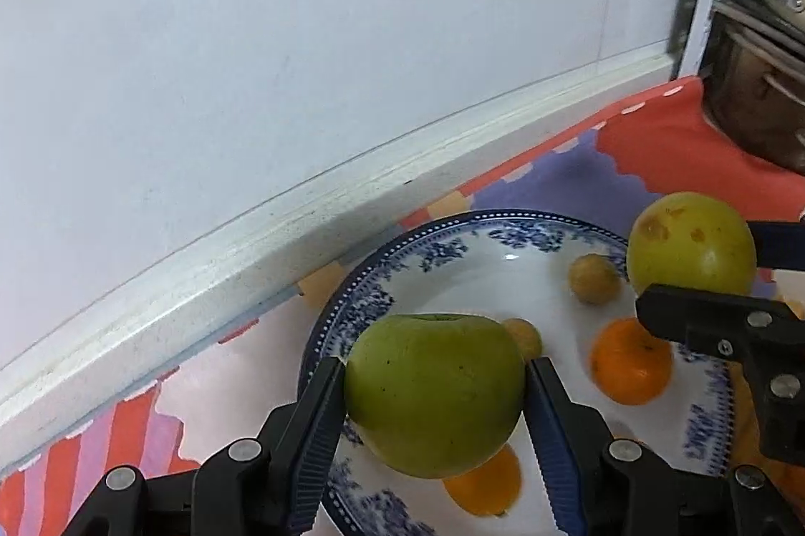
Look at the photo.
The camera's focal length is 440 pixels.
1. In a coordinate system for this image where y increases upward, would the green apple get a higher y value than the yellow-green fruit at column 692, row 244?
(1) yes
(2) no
2
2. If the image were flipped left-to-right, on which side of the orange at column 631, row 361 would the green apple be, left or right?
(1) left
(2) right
2
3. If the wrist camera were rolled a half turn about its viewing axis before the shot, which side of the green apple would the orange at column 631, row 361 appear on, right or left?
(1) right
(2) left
2
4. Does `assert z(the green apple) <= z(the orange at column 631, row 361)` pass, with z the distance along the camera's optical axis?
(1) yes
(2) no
1
